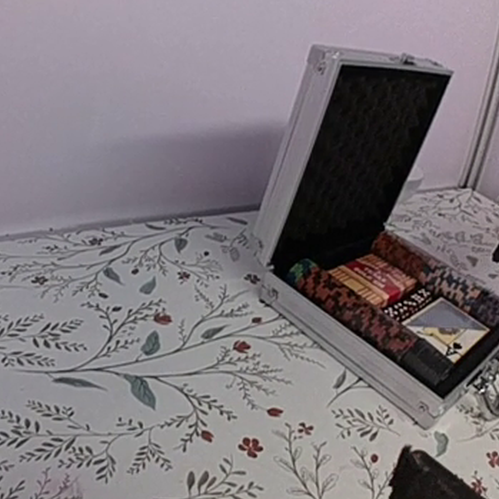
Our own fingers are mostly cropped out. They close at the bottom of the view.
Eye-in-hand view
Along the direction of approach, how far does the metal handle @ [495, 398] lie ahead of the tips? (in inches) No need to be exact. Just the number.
8
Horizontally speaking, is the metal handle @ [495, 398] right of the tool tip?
Yes.
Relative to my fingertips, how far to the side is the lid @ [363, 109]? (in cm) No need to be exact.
right: 15
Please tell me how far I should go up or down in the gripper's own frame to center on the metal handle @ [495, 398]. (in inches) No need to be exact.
down: 8
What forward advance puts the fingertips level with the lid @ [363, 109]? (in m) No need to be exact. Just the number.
0.33
